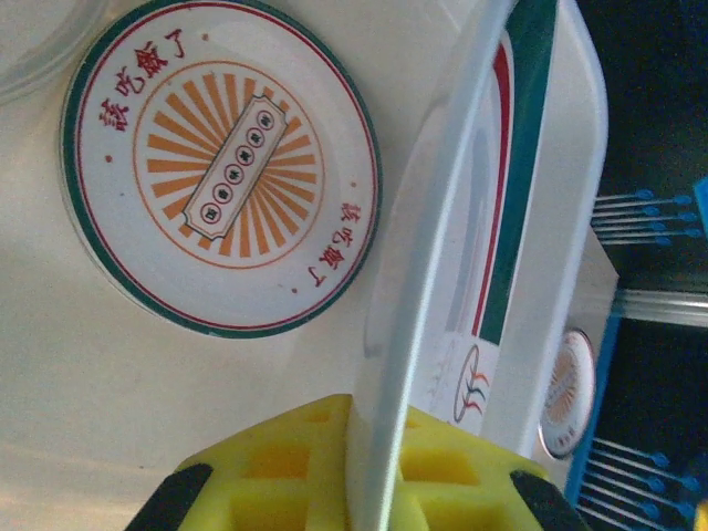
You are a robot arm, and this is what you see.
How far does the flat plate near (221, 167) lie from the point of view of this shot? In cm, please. 23 centimeters
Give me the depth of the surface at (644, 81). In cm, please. 44 centimeters
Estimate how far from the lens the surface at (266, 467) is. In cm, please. 7 centimeters
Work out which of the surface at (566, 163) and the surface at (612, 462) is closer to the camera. the surface at (566, 163)
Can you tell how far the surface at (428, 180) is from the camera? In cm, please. 6 centimeters
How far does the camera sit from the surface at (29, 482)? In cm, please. 21 centimeters
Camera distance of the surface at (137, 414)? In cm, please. 25 centimeters
